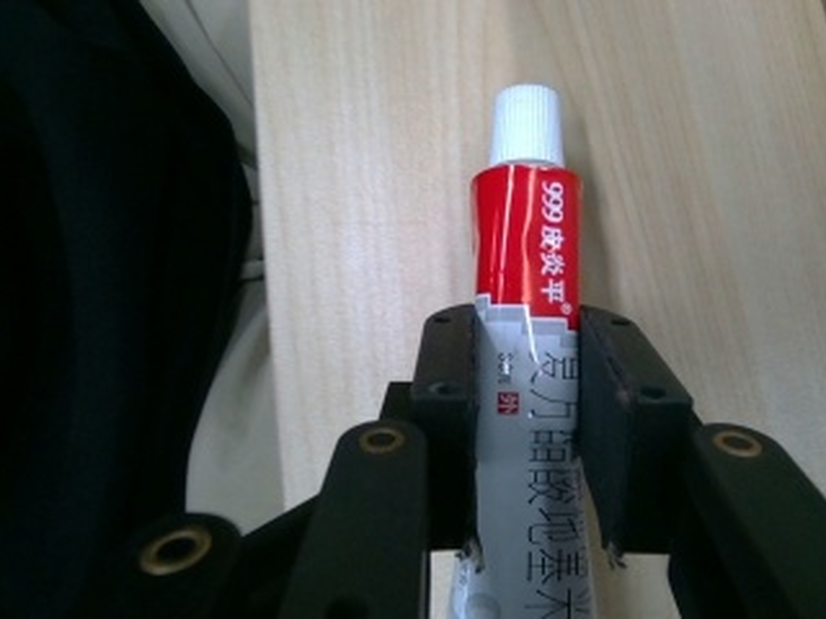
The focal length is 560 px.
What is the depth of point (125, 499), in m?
0.185
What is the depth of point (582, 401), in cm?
8.7
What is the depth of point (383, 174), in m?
0.138
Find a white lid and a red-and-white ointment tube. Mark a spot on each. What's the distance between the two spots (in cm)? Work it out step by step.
White lid: at (527, 104), depth ≈ 9.1 cm
Red-and-white ointment tube: at (525, 573), depth ≈ 8.0 cm
Gap in the image plane ≈ 7.1 cm
Depth gap = 9.1 - 8.0 = 1.1 cm
Total distance = √(gap in the image plane² + depth gap²) = √(7.1² + 1.1²) = 7.2 cm
